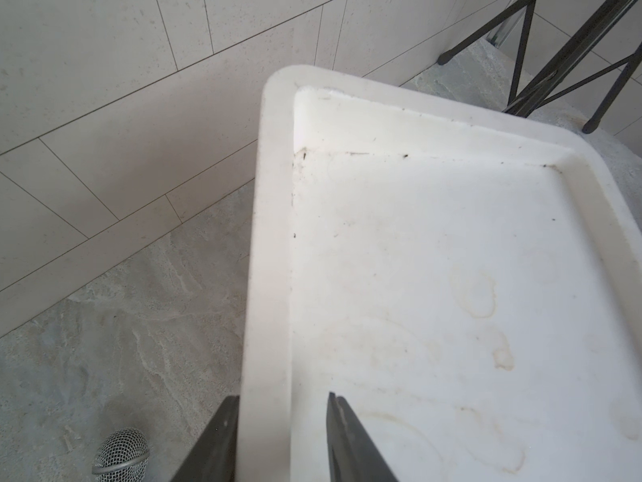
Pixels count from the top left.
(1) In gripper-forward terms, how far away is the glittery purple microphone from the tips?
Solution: ~3.3 inches.
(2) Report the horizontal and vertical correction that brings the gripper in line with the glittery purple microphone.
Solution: Left 6.2 inches, down 7.4 inches.
